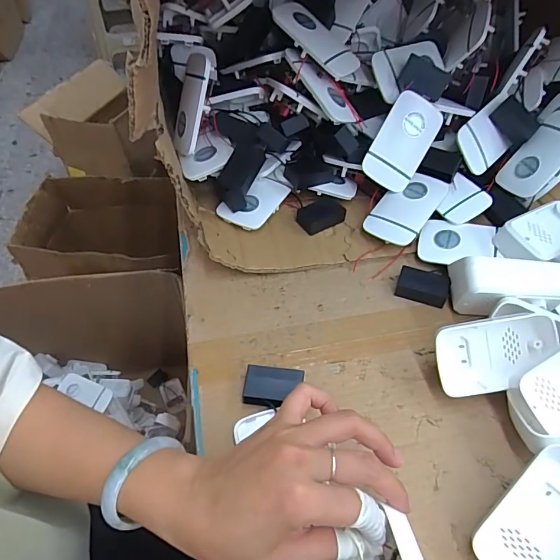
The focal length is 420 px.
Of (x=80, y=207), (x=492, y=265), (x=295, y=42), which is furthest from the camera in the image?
(x=80, y=207)

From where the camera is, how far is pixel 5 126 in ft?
6.525

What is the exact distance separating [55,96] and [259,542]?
172.3cm

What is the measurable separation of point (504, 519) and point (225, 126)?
441 mm

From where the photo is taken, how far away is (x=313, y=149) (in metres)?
0.513

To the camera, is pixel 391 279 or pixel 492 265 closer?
pixel 492 265

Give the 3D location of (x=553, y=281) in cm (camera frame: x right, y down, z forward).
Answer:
(24.4, 0.2, 37.0)

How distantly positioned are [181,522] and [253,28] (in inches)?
19.47

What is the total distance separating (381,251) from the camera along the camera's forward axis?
0.459 metres

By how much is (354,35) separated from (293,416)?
1.429ft

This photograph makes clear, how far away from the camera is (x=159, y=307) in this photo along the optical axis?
1.024 m

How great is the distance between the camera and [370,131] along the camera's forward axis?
0.479m

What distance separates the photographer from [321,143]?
0.514m

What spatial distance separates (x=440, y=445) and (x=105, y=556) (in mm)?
348

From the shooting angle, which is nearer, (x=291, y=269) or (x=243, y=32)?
(x=291, y=269)

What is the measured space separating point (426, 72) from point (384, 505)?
416 millimetres

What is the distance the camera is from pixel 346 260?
45.2 centimetres

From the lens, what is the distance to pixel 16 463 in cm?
29.9

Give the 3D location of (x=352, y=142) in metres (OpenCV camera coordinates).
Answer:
(0.078, -0.146, 0.454)

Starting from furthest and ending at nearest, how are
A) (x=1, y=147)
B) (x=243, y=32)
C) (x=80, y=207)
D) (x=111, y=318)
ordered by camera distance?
(x=1, y=147), (x=80, y=207), (x=111, y=318), (x=243, y=32)

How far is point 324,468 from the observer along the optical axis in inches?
9.45

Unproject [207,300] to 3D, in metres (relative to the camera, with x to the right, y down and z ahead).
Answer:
(-0.072, 0.021, 0.422)

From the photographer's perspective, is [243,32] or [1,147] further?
[1,147]
